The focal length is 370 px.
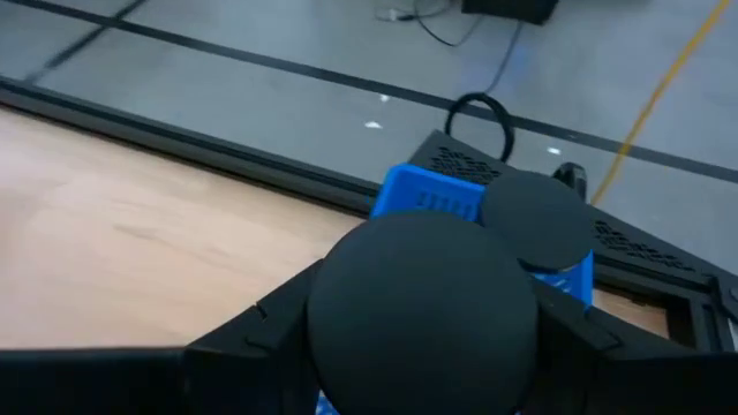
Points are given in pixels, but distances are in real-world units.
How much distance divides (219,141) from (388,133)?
1.280 meters

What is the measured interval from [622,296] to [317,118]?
143.8cm

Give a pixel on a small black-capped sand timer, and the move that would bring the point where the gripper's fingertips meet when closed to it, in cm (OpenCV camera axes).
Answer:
(421, 293), offset (-0.1, -0.3, -3.8)

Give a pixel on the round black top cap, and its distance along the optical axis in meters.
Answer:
(421,265), 0.073 meters

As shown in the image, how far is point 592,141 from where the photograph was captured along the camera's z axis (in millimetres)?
1520

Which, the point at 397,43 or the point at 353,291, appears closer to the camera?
the point at 353,291

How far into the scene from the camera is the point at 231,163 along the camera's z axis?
0.891 feet

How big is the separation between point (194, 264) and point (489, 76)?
177.4cm

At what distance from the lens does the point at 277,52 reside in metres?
1.792

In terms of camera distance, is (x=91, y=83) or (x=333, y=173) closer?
(x=333, y=173)

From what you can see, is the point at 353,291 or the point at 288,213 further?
the point at 288,213

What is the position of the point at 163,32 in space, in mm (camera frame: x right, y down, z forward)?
(-1030, -878, 1844)

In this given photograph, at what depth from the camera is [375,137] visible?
1.502 meters

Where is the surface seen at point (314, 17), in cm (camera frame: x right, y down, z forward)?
(-29.8, -101.4, 197.1)

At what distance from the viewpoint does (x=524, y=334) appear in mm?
70

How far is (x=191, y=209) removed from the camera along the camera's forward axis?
0.268 metres

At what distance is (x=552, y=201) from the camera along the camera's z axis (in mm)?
155

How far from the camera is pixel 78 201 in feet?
0.878

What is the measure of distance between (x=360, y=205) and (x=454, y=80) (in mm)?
1631
